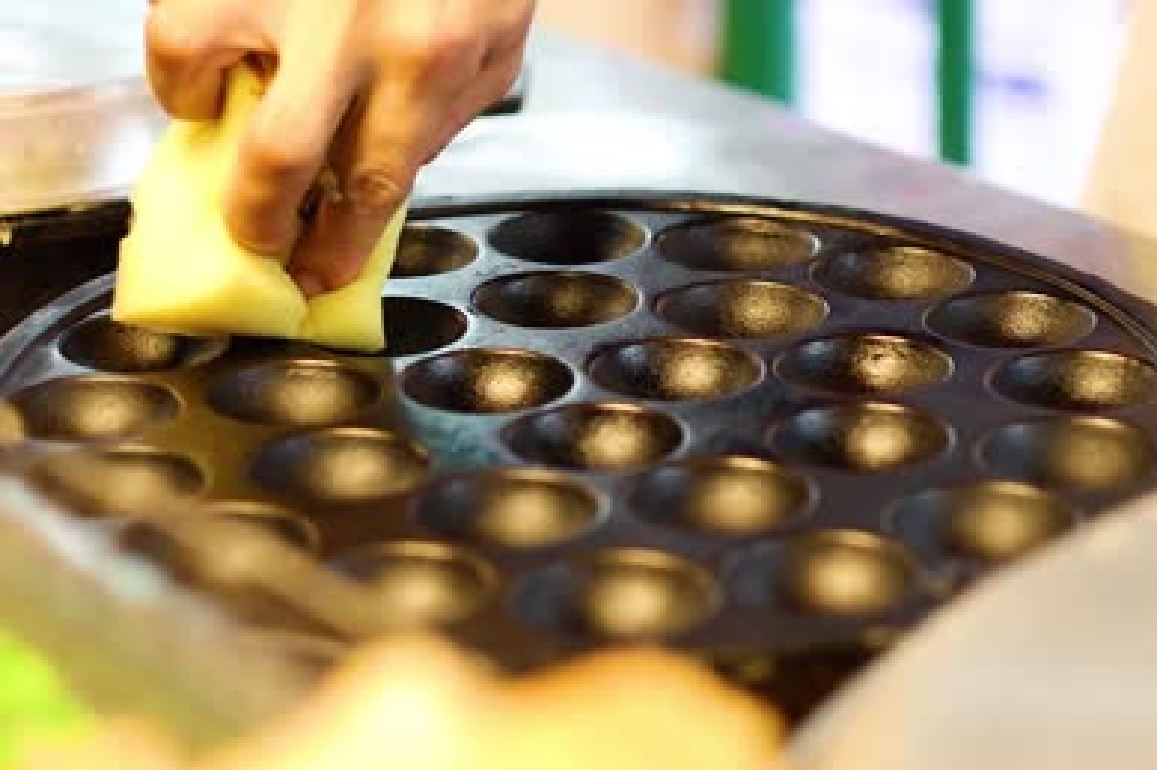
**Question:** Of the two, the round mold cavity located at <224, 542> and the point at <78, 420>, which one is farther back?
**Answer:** the point at <78, 420>

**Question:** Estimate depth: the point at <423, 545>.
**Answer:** about 34.5 inches

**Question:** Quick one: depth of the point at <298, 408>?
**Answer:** about 38.9 inches

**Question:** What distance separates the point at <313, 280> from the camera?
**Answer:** about 39.8 inches

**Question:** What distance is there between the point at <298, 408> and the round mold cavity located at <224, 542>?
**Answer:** about 6.9 inches

